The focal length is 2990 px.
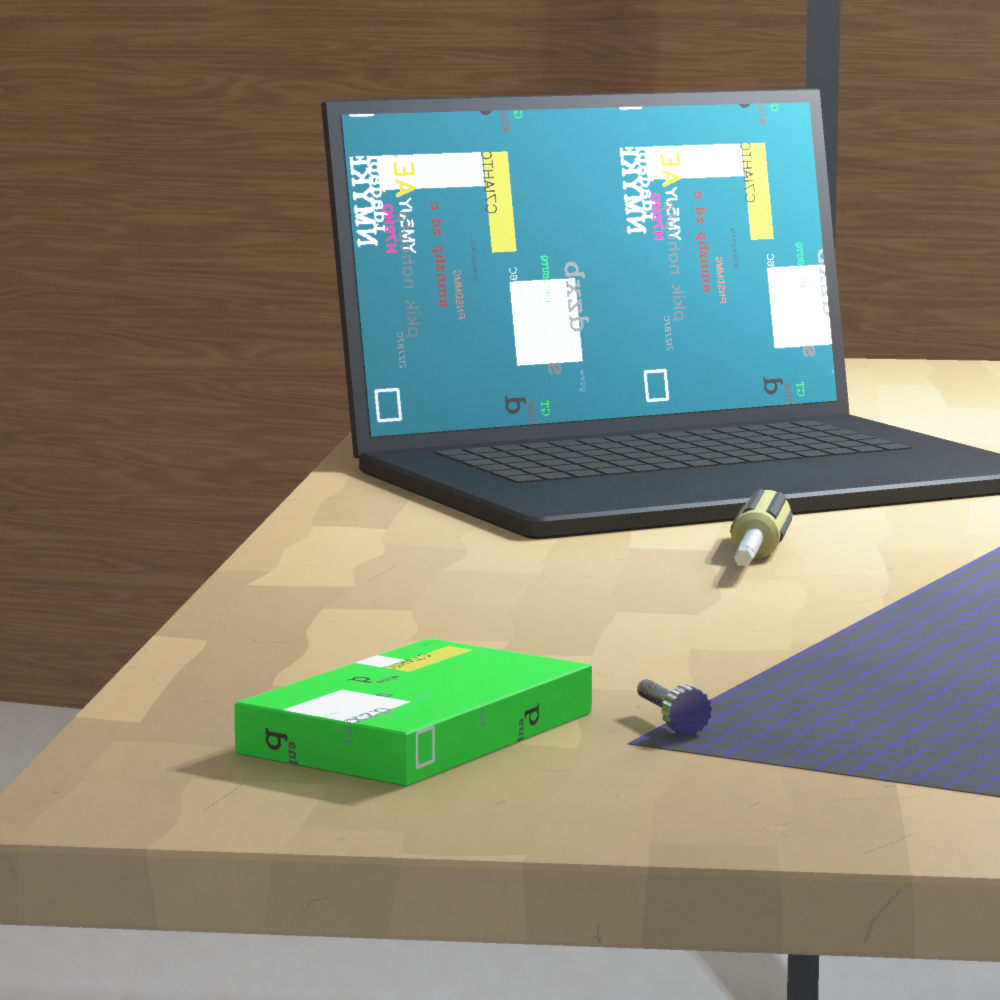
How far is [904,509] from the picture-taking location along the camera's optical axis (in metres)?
1.66

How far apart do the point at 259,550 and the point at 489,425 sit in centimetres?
29.4

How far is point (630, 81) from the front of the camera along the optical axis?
154.32 inches

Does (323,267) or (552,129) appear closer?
(552,129)

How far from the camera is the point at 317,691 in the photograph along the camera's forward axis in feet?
3.85

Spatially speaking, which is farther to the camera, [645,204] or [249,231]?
[249,231]

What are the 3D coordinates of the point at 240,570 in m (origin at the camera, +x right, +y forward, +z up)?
(-0.130, 1.497, -0.035)

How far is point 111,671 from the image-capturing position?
4338mm

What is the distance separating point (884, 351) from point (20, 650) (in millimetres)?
1371

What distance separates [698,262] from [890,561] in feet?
1.32

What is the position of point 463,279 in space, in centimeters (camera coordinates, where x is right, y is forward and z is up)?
(-2.2, 180.3, 13.3)

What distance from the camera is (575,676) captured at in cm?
120.8

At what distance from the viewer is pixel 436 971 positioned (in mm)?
3261

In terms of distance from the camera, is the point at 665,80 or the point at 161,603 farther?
the point at 161,603

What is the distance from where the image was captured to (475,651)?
4.064ft

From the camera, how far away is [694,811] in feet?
3.56

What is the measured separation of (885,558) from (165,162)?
2766mm
